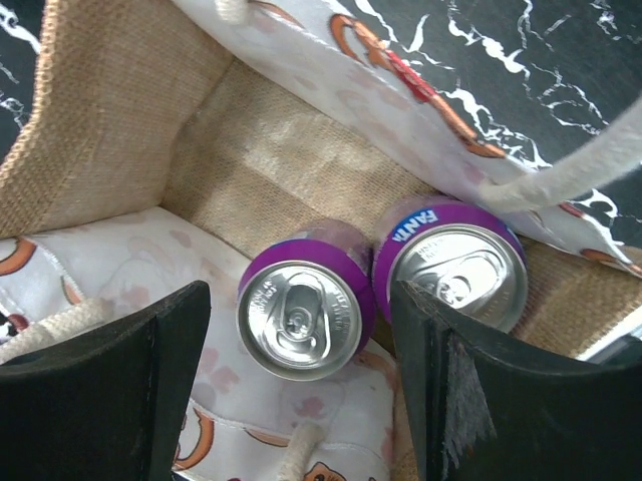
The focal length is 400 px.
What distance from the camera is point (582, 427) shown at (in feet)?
0.168

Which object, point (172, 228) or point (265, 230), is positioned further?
point (265, 230)

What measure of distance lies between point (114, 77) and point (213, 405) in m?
0.146

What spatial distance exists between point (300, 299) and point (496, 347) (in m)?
0.090

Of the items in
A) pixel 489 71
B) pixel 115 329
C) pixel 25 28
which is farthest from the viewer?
pixel 25 28

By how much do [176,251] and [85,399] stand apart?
0.560 ft

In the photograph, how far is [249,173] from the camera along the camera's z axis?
27.0 centimetres

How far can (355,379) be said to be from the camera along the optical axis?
0.208m

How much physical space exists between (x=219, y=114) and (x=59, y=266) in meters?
0.148

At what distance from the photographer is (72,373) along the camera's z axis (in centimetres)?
6.6

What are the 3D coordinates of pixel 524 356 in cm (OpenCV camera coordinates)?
(4.0, 2.2, 7.7)

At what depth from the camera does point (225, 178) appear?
273 mm

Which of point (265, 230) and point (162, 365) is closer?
point (162, 365)

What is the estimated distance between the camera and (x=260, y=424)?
17.5 cm

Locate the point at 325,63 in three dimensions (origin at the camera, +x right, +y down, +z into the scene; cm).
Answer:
(0.2, -7.4, 16.0)

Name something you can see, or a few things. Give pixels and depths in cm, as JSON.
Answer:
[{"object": "can", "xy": [299, 331], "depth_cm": 16.2}]

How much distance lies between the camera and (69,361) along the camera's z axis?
0.073m

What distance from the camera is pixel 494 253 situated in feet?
0.500
